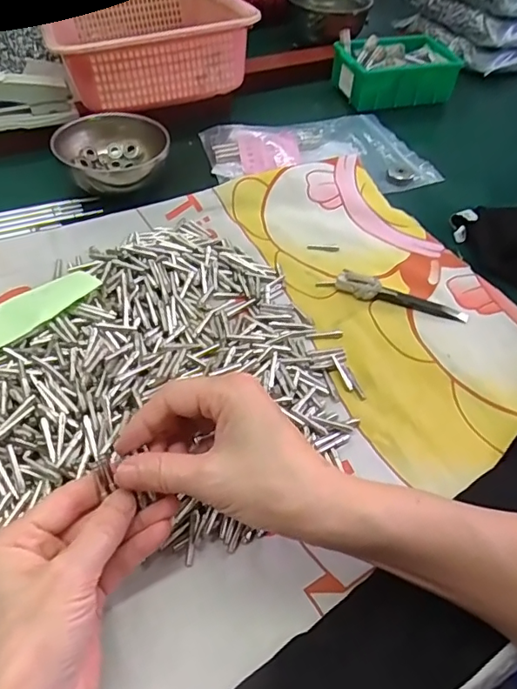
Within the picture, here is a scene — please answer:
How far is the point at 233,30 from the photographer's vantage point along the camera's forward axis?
0.509 m

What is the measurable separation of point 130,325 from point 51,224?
159mm

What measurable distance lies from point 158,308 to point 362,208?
0.233 metres

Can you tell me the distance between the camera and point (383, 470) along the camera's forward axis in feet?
1.099

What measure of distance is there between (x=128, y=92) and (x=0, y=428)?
0.367 m

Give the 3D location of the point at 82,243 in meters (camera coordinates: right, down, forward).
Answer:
(-0.156, -0.090, 0.464)

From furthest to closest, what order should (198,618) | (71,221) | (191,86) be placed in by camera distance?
1. (191,86)
2. (71,221)
3. (198,618)

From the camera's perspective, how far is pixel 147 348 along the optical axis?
385 millimetres

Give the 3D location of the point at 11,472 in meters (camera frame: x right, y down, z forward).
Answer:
(-0.146, 0.076, 0.311)

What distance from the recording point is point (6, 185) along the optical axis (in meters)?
0.580

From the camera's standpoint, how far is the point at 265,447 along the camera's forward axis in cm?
23.9

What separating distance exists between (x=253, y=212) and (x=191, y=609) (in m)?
0.353

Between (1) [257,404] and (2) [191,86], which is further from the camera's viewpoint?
(2) [191,86]

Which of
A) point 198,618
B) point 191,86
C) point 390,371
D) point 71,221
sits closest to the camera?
point 198,618

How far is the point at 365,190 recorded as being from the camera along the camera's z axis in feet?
1.744

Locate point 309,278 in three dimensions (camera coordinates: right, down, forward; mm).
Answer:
(44, -57, 453)

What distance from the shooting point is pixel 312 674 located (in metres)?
0.251

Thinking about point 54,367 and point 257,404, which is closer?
point 257,404

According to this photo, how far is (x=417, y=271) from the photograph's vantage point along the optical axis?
1.514 feet

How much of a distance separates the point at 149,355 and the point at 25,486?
0.390 feet

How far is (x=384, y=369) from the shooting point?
15.17 inches

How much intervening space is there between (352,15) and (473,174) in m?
0.284

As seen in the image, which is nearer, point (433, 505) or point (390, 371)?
point (433, 505)
